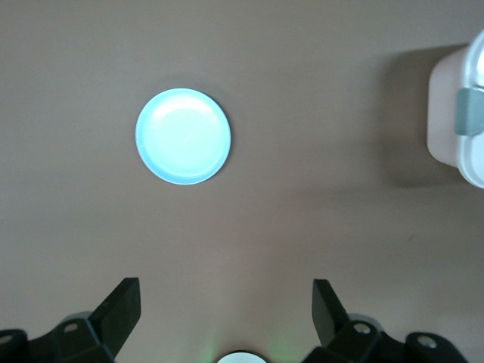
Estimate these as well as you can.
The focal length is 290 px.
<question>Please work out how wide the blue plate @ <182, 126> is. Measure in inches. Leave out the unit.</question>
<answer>7.3</answer>
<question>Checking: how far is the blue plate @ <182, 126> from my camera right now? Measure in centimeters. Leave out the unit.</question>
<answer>57.1</answer>
